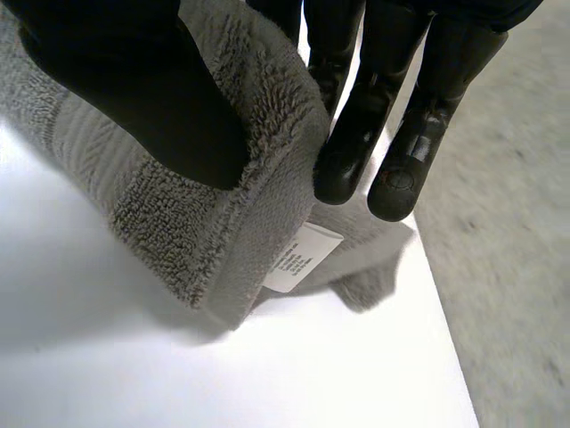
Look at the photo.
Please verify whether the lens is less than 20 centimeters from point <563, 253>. No.
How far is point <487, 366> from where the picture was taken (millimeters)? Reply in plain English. Measured from the camera, point <487, 366> is 480 millimeters away.
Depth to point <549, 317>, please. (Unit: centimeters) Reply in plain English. From where the picture was taken, point <549, 317> is about 44.5 centimeters away.
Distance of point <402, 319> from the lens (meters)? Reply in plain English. Point <402, 319> lies at roughly 0.392 meters from the camera.
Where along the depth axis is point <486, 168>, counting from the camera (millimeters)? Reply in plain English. The camera is separated from point <486, 168> by 517 millimeters.
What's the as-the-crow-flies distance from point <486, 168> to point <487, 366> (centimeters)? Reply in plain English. Straight-line distance, point <486, 168> to point <487, 366>: 28.0 centimeters.
